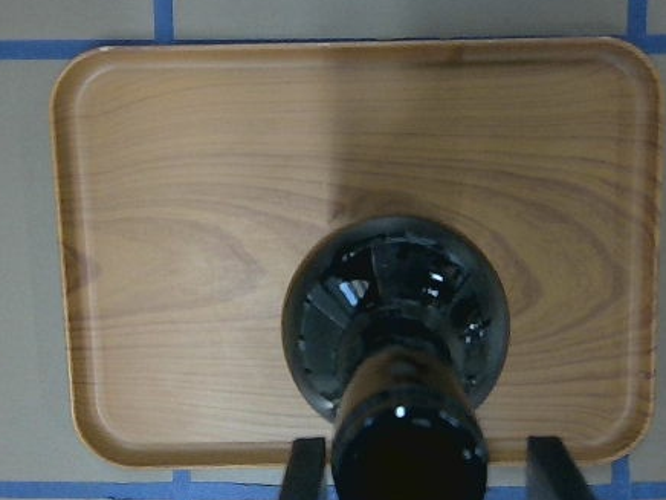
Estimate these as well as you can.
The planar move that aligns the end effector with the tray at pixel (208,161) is 98 mm to the left and 68 mm up.
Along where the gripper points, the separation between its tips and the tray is 219 mm.
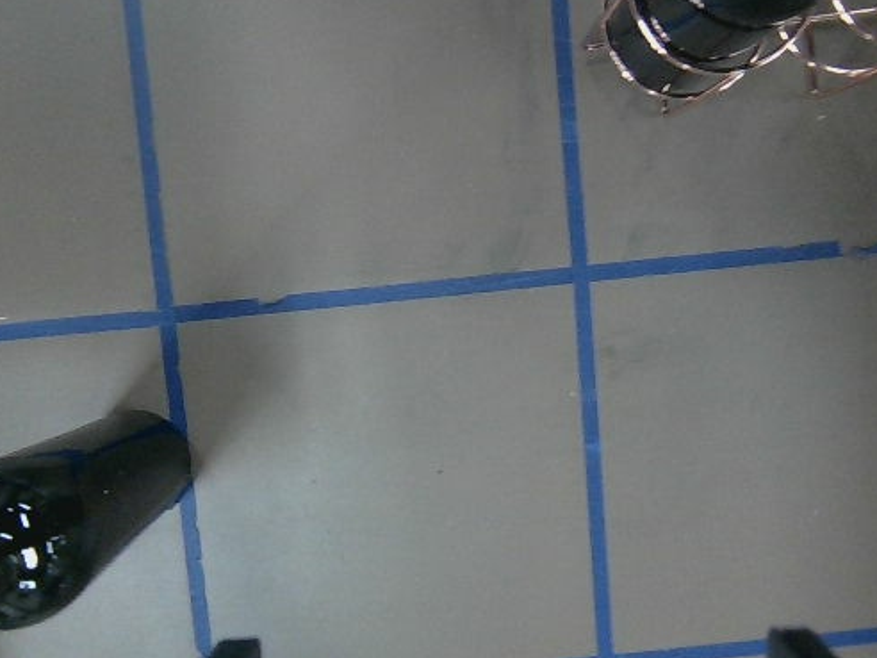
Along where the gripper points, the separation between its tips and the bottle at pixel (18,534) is 169 mm.
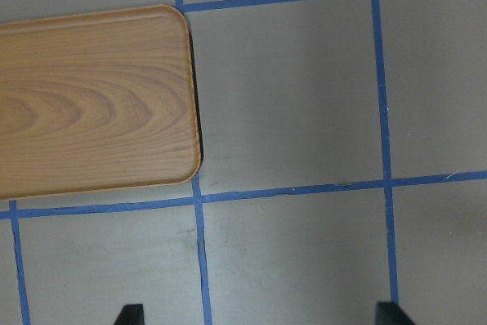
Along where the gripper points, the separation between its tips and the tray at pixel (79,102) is 338 mm.
